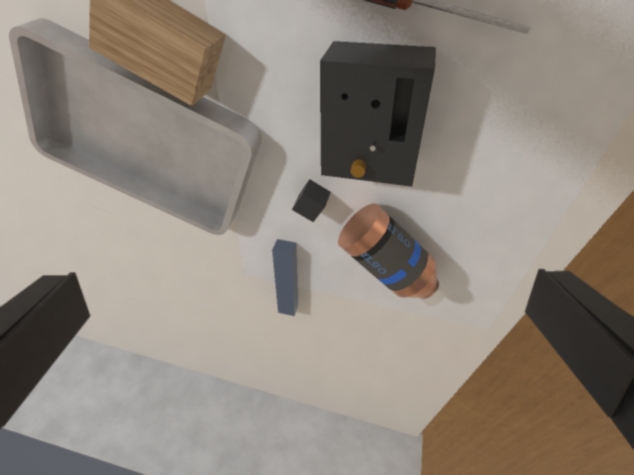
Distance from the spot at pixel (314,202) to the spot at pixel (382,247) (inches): 3.3 inches
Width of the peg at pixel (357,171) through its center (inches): 0.5 inches
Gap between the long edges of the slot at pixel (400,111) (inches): 0.5 inches
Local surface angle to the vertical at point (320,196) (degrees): 0 degrees
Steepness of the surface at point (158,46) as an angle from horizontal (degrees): 0 degrees
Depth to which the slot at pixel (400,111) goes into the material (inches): 0.9 inches
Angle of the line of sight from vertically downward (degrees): 45 degrees
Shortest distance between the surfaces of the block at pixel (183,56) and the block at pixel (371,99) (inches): 3.7 inches
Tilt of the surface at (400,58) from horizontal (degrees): 90 degrees
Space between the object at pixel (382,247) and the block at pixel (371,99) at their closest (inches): 1.9 inches
